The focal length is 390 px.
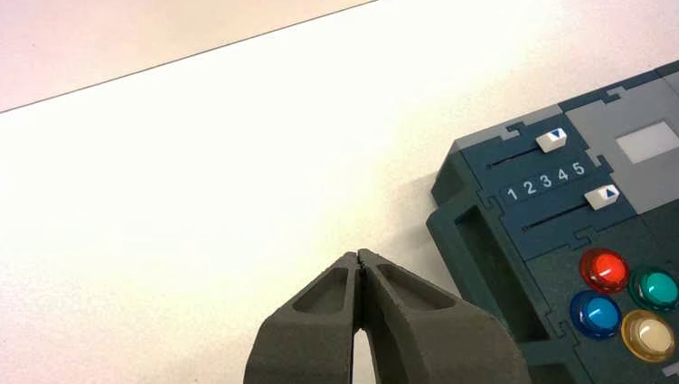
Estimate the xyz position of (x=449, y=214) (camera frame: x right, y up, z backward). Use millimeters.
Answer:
(84, -17, -301)

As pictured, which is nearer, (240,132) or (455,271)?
(455,271)

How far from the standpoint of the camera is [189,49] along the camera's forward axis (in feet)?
1.361

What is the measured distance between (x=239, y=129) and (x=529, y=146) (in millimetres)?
263

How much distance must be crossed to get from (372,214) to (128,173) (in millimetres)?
232

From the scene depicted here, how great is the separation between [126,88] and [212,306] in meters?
0.248

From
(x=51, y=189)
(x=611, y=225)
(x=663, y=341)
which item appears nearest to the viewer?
(x=663, y=341)

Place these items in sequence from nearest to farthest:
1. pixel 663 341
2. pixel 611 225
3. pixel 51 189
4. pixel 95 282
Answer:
pixel 663 341 < pixel 611 225 < pixel 95 282 < pixel 51 189

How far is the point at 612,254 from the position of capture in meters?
0.280

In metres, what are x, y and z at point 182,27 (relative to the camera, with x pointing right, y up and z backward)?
(-0.170, 0.179, -0.422)

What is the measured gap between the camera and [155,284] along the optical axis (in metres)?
0.327

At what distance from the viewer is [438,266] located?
339mm

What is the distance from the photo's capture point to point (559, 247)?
290mm

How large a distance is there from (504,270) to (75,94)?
1.438ft

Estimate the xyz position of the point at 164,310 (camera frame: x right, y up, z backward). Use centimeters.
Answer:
(-14.6, -9.9, -31.9)

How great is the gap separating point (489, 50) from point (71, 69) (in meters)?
0.444

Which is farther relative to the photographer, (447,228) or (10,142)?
(10,142)

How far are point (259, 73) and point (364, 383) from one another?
1.029 feet

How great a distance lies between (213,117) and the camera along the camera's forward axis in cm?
39.0

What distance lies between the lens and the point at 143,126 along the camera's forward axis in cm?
38.6

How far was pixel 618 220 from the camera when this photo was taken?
298 millimetres

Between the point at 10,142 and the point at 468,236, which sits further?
the point at 10,142

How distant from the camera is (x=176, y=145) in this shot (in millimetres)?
378
